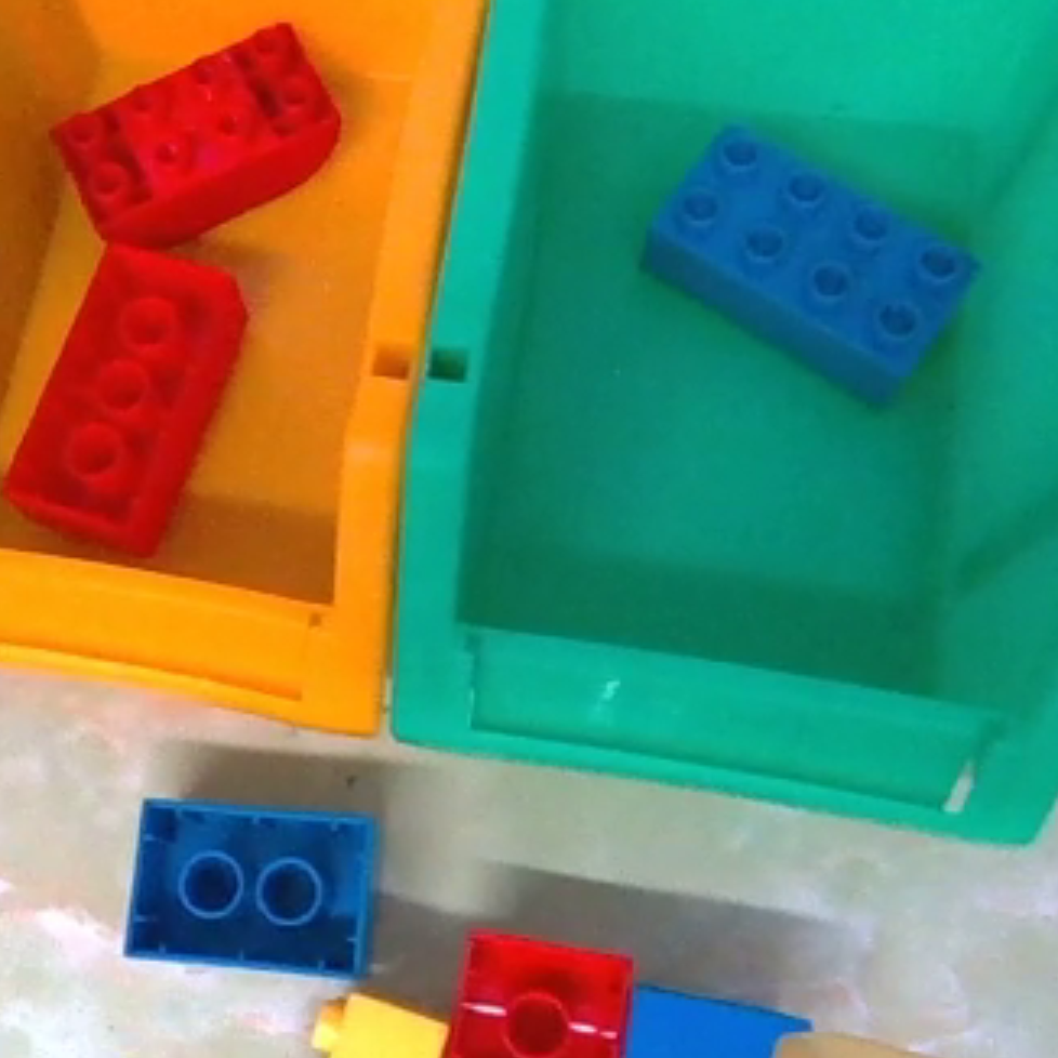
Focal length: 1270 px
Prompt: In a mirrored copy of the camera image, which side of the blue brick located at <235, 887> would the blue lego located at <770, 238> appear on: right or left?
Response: left

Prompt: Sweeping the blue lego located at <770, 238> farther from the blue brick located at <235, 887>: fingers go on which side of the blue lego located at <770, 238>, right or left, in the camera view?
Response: left

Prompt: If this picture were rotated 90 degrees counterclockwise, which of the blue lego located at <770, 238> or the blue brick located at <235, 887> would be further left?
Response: the blue lego

